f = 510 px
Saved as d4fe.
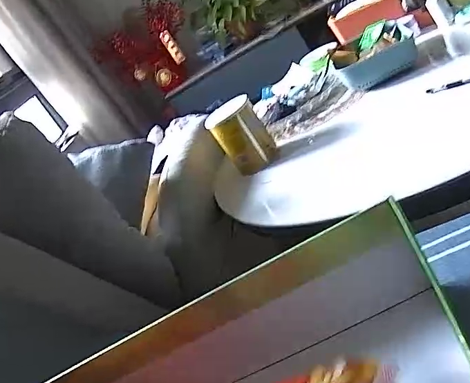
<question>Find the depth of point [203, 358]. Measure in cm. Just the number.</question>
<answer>30.2</answer>
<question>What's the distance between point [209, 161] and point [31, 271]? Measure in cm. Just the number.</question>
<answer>51.7</answer>
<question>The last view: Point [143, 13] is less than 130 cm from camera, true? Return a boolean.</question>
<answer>false</answer>
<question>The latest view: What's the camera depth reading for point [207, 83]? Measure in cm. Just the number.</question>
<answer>229.9</answer>
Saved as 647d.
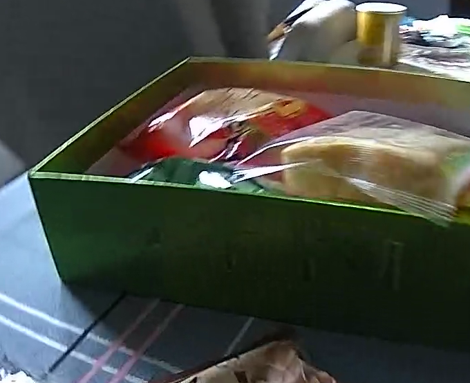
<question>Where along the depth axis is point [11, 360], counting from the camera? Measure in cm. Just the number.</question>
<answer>22.8</answer>
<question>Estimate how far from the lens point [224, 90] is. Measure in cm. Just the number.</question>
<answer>36.5</answer>
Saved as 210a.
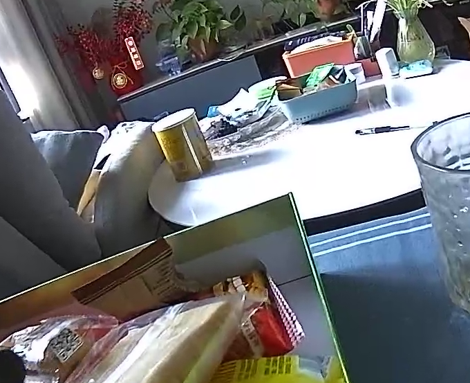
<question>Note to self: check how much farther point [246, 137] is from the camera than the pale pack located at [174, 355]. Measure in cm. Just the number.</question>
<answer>80.6</answer>
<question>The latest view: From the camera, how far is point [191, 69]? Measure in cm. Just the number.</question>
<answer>230.2</answer>
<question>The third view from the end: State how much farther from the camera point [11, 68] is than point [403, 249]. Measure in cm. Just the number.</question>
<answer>187.8</answer>
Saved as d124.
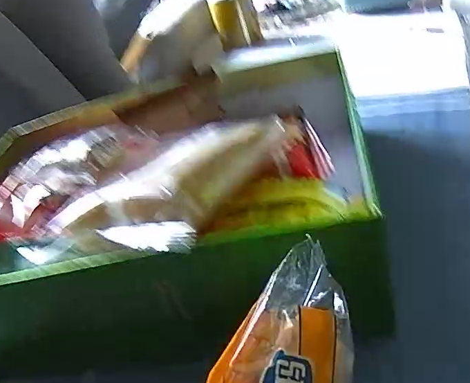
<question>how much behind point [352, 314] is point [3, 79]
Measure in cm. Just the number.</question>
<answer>32.6</answer>
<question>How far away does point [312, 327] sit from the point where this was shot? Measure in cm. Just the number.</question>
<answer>11.0</answer>
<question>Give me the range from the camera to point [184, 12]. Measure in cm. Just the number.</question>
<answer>96.1</answer>
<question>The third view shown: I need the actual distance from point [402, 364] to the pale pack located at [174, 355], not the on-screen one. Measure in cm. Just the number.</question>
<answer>12.4</answer>
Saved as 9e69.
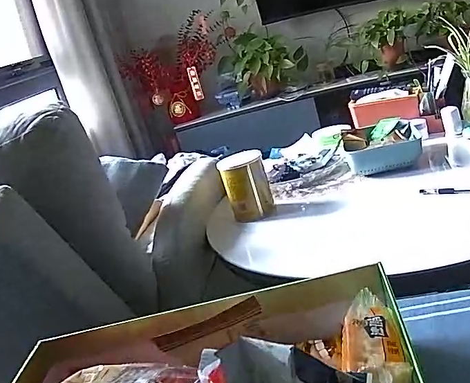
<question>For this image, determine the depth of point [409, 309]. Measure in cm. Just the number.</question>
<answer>38.0</answer>
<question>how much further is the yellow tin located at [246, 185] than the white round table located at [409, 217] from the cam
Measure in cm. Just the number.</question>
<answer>18.1</answer>
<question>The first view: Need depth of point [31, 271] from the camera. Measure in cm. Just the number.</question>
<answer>50.3</answer>
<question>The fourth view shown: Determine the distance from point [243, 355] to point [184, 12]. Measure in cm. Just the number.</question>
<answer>94.2</answer>
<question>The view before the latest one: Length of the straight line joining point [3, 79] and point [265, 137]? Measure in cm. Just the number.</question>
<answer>38.8</answer>
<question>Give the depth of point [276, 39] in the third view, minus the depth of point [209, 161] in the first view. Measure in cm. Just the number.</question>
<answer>129.4</answer>
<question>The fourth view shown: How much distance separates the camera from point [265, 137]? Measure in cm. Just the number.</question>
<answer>28.5</answer>
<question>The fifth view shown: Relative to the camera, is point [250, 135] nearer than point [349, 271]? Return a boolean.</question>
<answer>false</answer>
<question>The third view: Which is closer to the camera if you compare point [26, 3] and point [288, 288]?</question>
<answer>point [288, 288]</answer>
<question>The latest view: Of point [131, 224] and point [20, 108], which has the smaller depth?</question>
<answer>point [131, 224]</answer>
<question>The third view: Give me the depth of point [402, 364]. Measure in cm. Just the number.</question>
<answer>25.6</answer>
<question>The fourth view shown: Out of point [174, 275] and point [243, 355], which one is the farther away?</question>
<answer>point [174, 275]</answer>
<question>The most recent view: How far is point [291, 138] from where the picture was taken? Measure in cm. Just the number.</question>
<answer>235.5</answer>
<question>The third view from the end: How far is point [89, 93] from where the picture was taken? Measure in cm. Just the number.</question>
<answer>241.0</answer>
